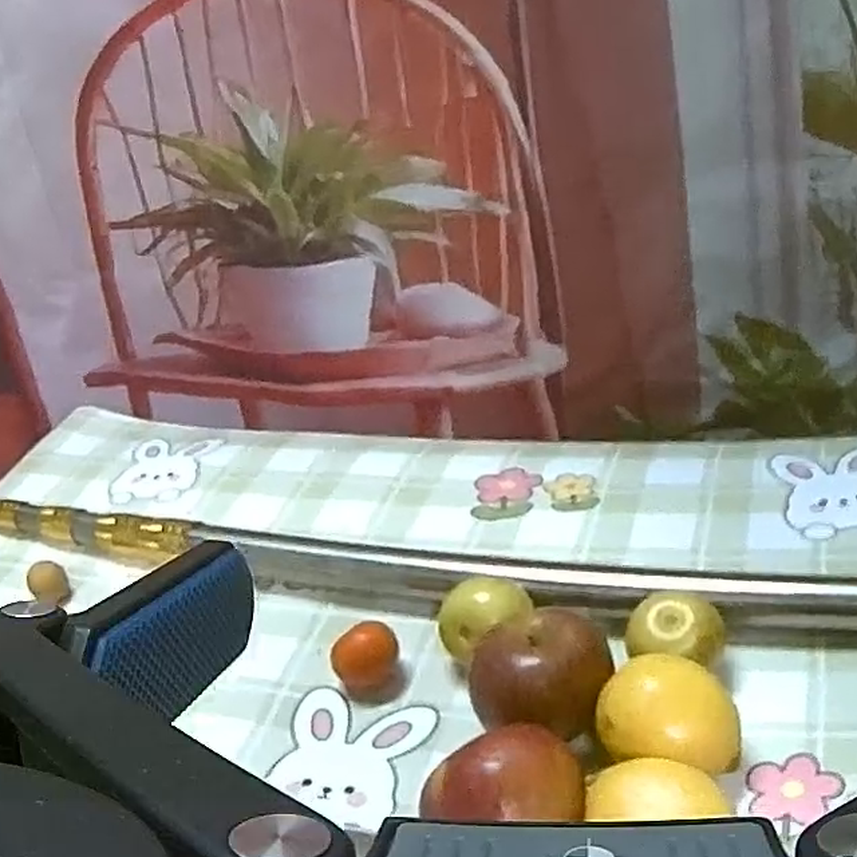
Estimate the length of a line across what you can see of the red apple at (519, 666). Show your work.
Physical size ≈ 5.9 cm
Edges: (471, 659), (606, 681)
Size in pixels = √((606 - 471)² + (681 - 659)²) = 137 px
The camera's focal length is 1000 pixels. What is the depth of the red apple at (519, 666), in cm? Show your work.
Depth = focal length × physical size / size in pixels = 1000 × 5.9 / 137 = 43.1 cm
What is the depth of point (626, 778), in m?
0.35
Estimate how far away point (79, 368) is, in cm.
89.7
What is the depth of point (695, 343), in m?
0.82
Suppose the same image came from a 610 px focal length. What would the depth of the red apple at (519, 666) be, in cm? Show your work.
Depth = focal length × physical size / size in pixels = 610 × 5.9 / 137 = 26.3 cm
